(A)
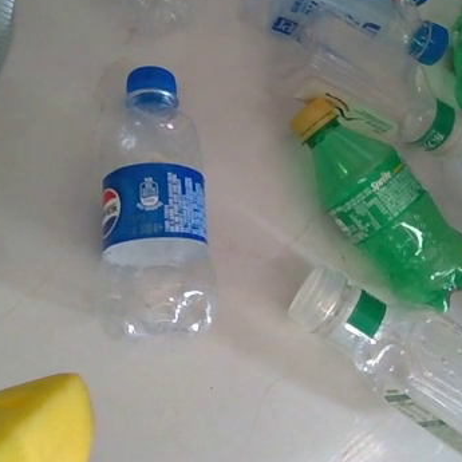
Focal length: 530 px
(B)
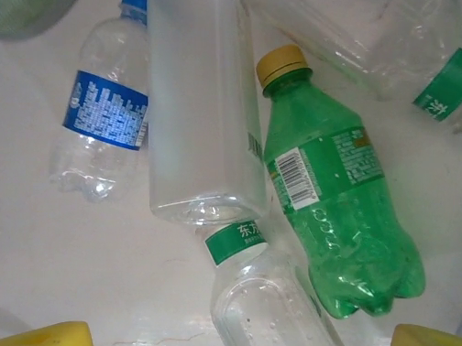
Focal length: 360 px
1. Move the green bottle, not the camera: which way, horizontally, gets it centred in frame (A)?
left
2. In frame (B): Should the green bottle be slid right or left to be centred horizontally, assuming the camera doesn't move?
left
